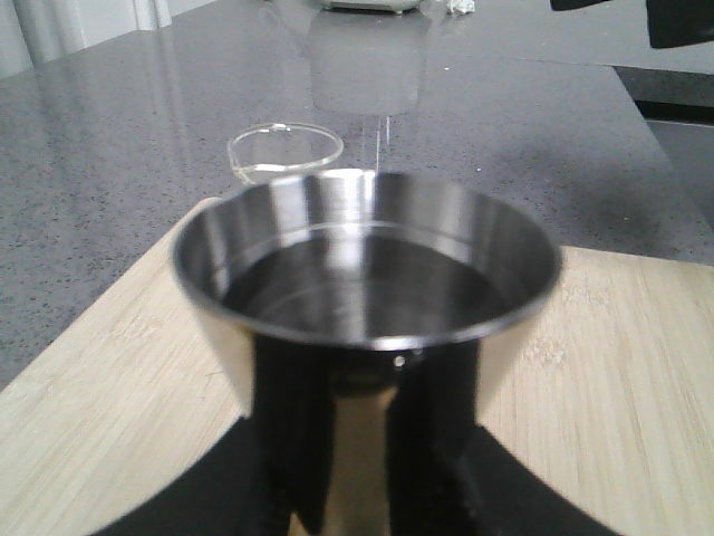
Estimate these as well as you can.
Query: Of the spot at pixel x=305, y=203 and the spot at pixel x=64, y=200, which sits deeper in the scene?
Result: spot at pixel x=64, y=200
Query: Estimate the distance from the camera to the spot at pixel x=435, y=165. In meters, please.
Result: 0.412
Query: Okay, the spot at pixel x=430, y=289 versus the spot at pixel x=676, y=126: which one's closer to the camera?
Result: spot at pixel x=430, y=289
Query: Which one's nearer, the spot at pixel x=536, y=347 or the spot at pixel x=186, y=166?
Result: spot at pixel x=536, y=347
